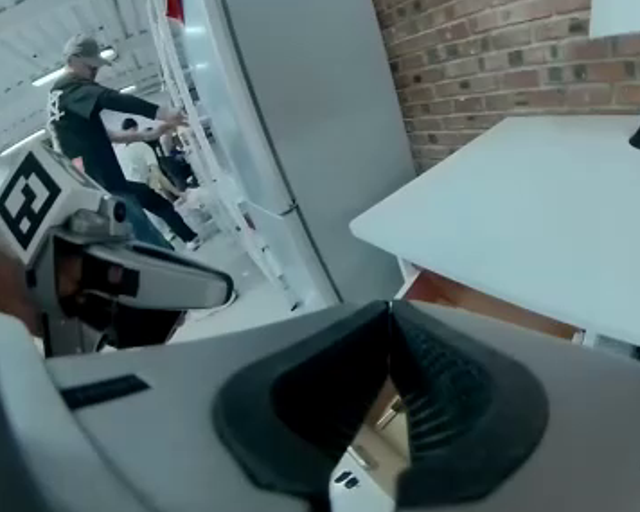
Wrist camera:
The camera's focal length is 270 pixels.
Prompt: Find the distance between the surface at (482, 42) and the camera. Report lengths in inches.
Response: 19.6 inches

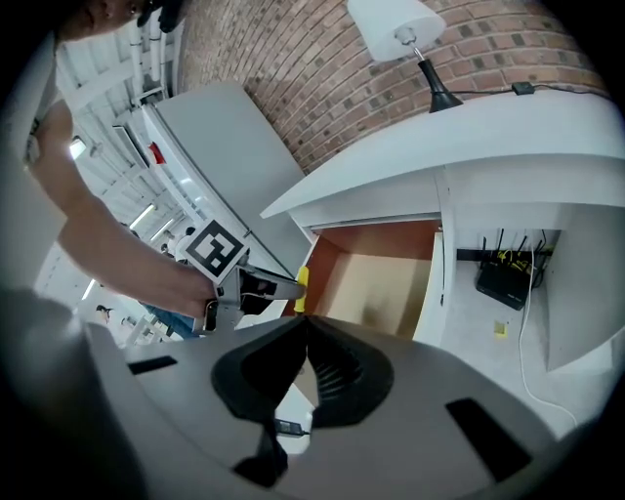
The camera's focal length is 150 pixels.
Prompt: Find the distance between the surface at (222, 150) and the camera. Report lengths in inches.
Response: 22.5 inches

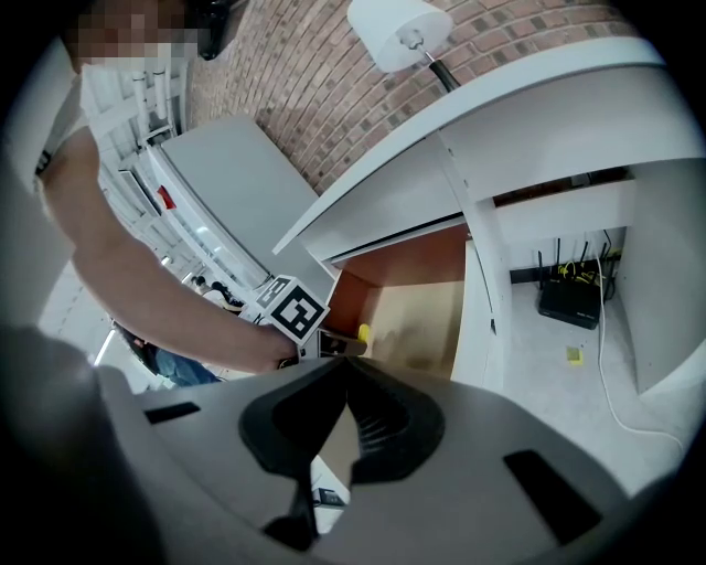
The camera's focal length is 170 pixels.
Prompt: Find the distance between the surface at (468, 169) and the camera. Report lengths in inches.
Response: 4.4 inches

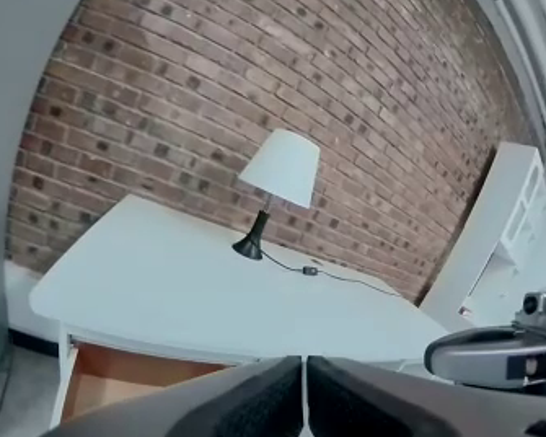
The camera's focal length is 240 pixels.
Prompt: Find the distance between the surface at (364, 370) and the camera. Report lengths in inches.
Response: 3.4 inches

